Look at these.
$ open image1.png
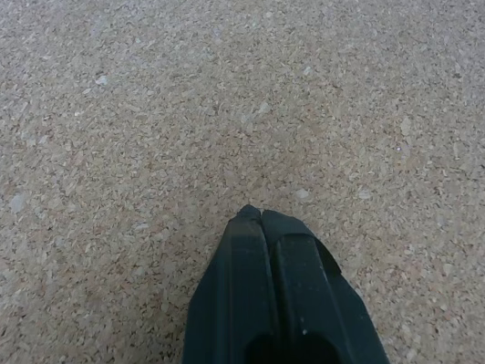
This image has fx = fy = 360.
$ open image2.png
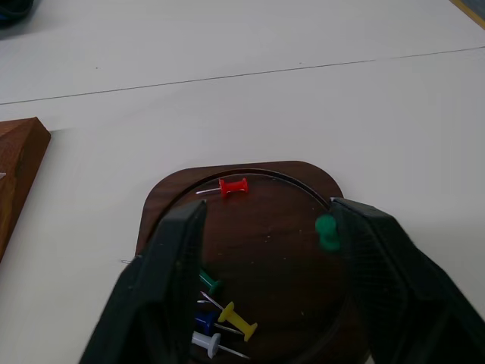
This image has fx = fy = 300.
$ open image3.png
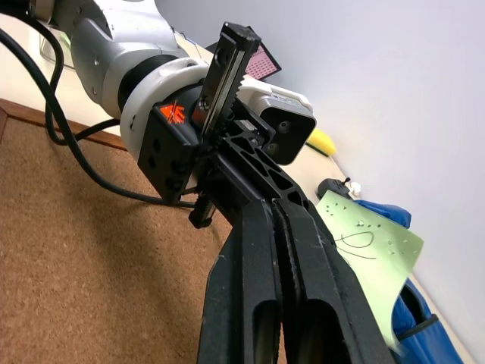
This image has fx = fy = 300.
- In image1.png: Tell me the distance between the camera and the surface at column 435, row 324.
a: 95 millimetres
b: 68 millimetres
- a
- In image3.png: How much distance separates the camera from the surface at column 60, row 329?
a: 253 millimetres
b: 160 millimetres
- b
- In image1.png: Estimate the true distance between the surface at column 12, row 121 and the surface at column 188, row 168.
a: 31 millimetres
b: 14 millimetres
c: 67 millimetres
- c
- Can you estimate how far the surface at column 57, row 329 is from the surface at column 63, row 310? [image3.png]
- 10 millimetres
